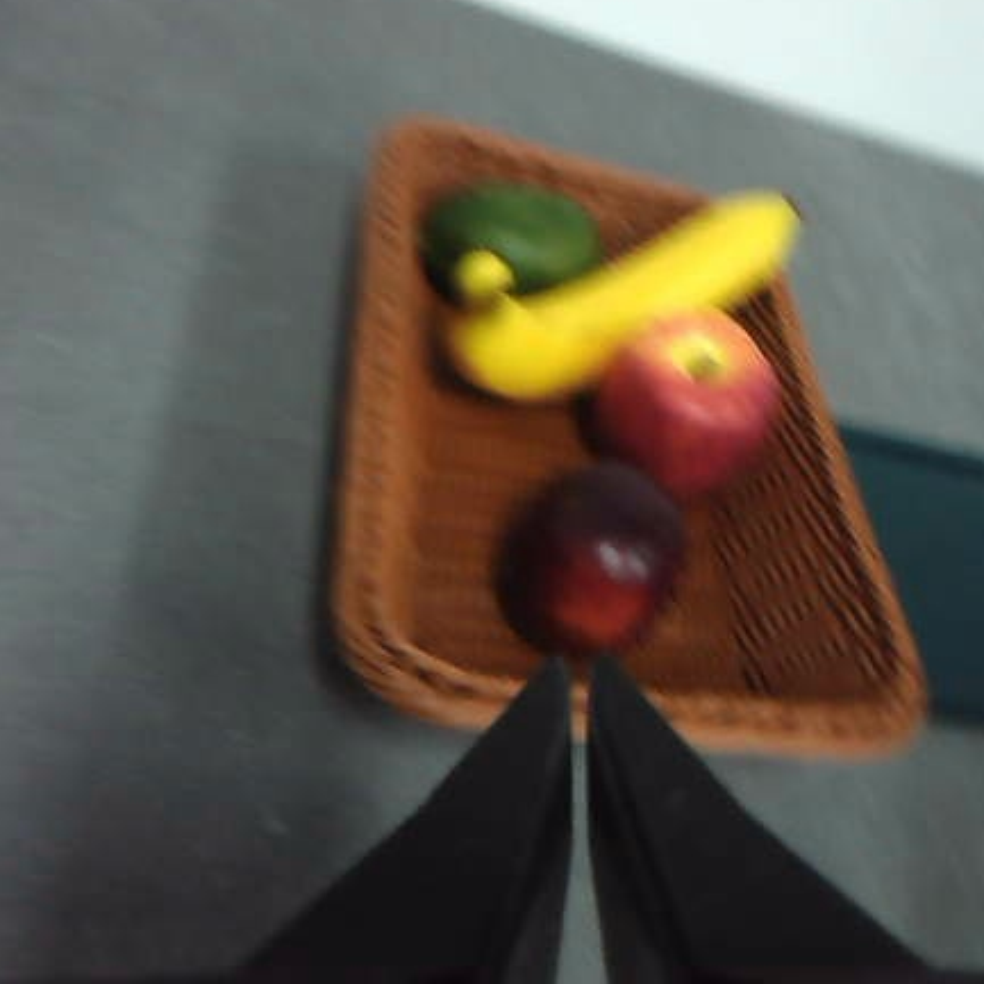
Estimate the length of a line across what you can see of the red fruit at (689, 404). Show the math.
Actual size: about 6.4 cm
Endpoints: (633, 344), (746, 464)
Size in the image = sqrt((746 - 633)^2 + (464 - 344)^2) = 165 px
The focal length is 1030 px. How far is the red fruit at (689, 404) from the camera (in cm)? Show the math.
Distance = focal length * actual size / size in the image = 1030 * 6.4 / 165 = 40.0 cm
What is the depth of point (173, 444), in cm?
37.2
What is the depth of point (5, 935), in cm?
25.9
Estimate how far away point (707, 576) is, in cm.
41.6
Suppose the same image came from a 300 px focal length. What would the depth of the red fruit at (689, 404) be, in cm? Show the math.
Distance = focal length * actual size / size in the image = 300 * 6.4 / 165 = 11.6 cm
